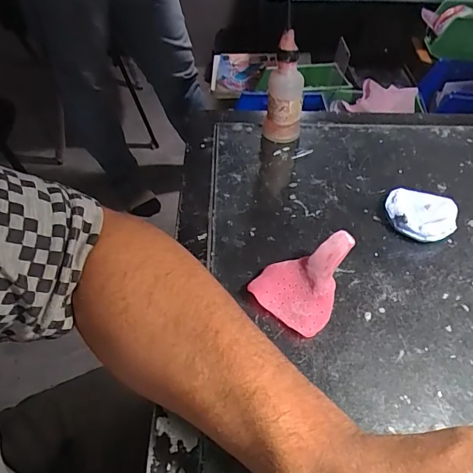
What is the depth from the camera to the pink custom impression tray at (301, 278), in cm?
32.9
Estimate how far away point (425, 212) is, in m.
0.386
